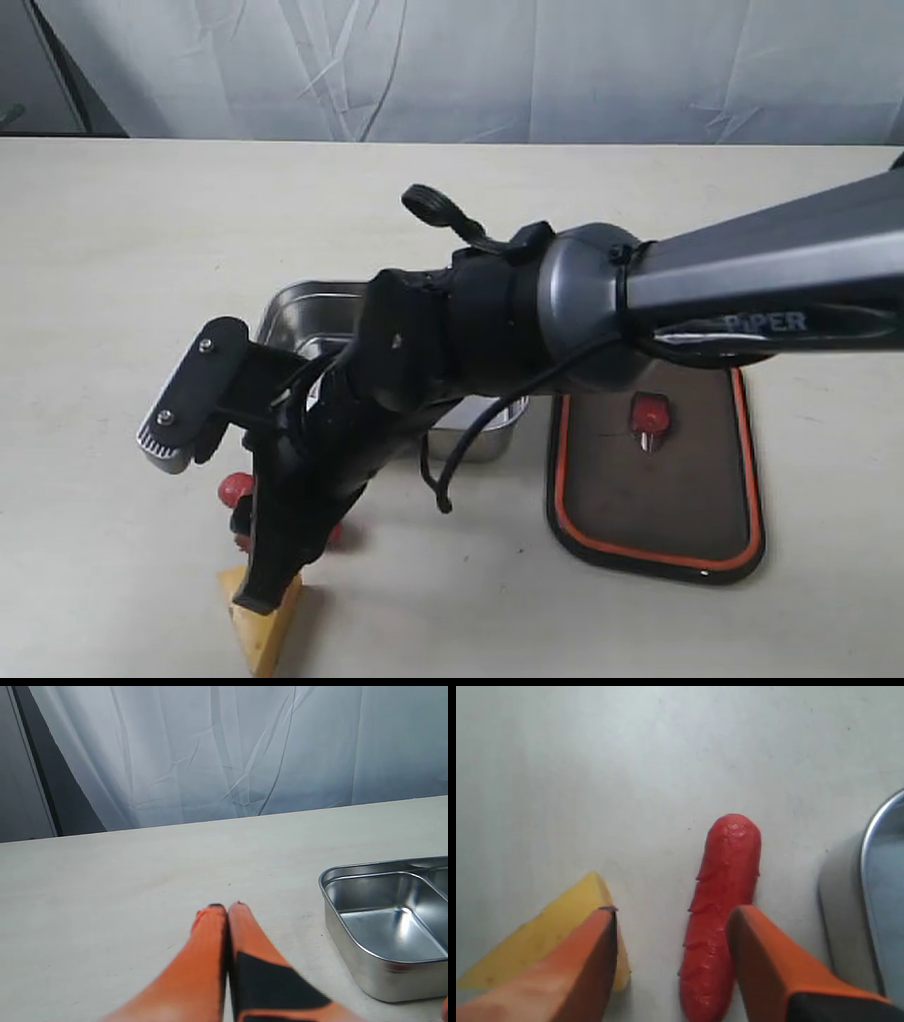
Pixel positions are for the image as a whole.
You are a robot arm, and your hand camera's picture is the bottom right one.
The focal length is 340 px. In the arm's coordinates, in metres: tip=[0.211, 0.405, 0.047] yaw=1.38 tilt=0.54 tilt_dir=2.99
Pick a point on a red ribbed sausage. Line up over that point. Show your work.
Red ribbed sausage: pixel (725, 896)
Spot straight below the gripper: (677, 922)
Gap right in the picture ≈ 0.021 m
Gap up in the picture ≈ 0.013 m
Picture right, in the arm's axes = (cos(yaw), sin(yaw)) = (cos(1.38), sin(1.38)) = (0.190, 0.982)
Picture up, in the arm's axes = (-sin(yaw), cos(yaw)) = (-0.982, 0.190)
Move = gap right * picture right + gap up * picture up = 0.021 * (0.190, 0.982) + 0.013 * (-0.982, 0.190) = (-0.009, 0.023) m
Goal = tip + move = (0.211, 0.405) + (-0.009, 0.023) = (0.202, 0.428) m
Distance to move = sqrt((-0.009)^2 + 0.023^2) = 0.025 m
Lined up to begin with (within 0.02 m)? 0.025 >= 0.02, so no
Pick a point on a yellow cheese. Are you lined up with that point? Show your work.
Yellow cheese: pixel (560, 931)
Spot straight below the gripper: (677, 922)
Gap right in the picture ≈ -0.049 m
Gap up in the picture ≈ -0.002 m
Picture right, in the arm's axes = (cos(yaw), sin(yaw)) = (cos(1.38), sin(1.38)) = (0.190, 0.982)
Picture up, in the arm's axes = (-sin(yaw), cos(yaw)) = (-0.982, 0.190)
Move = gap right * picture right + gap up * picture up = -0.049 * (0.190, 0.982) + (-0.002) * (-0.982, 0.190) = (-0.007, -0.048) m
Goal = tip + move = (0.211, 0.405) + (-0.007, -0.048) = (0.204, 0.357) m
Distance to move = sqrt((-0.007)^2 + (-0.048)^2) = 0.049 m
Lined up (within 0.02 m)? 0.049 >= 0.02, so no
